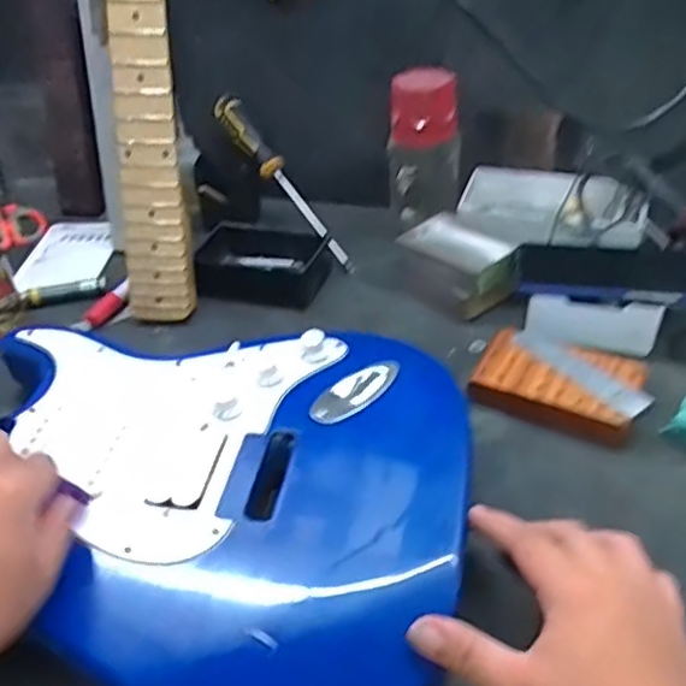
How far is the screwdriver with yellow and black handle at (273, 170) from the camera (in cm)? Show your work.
Opposite edges: (219, 98), (347, 272)
True span ≈ 23.0 cm
Span in the image = √((347 - 219)² + (272 - 98)²) = 216 px
Focal length ≈ 720 px
Distance = focal length · true span / span in the image = 720 · 23.0 / 216 = 76.7 cm
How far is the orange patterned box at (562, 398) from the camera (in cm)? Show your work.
Opposite edges: (471, 373), (631, 421)
True span ≈ 13.4 cm
Span in the image = √((631 - 471)² + (421 - 373)²) = 167 px
Distance = focal length · true span / span in the image = 720 · 13.4 / 167 = 57.8 cm
